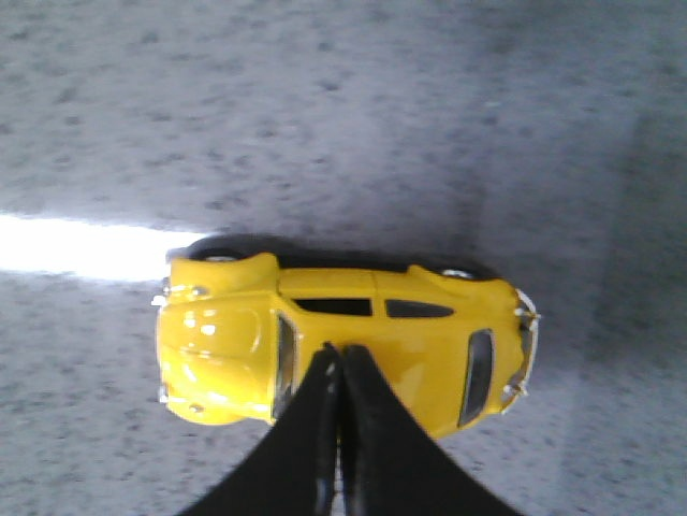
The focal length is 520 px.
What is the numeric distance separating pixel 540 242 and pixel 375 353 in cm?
6.6

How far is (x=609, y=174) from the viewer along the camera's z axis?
0.509ft

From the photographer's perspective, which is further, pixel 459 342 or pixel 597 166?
pixel 597 166

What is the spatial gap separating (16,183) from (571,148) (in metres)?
0.15

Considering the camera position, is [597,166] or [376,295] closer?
[376,295]

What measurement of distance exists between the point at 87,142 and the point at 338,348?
0.09 meters

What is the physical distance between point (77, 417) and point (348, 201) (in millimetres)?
104

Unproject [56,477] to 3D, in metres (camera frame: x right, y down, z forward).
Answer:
(-0.090, 0.071, 0.163)

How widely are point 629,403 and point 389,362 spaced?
0.320ft

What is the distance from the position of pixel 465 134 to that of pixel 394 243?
37 mm

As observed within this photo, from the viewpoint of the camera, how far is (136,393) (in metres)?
0.16

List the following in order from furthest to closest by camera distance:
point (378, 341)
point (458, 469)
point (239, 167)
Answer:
point (239, 167) > point (378, 341) > point (458, 469)

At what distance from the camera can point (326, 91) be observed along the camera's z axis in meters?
0.14

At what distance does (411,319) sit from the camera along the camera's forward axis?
130 mm

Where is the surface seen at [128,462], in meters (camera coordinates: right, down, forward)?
(-0.068, 0.067, 0.163)

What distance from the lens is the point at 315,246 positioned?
0.502ft

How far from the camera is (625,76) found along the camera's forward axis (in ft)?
0.49

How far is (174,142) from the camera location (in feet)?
0.47

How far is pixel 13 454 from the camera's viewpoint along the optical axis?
0.16m

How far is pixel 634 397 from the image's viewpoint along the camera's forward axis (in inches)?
6.78

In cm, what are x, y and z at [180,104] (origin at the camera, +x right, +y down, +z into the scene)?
(-4.5, -3.8, 14.1)

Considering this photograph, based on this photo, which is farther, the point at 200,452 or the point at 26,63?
the point at 200,452

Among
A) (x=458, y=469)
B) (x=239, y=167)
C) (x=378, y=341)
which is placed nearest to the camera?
(x=458, y=469)
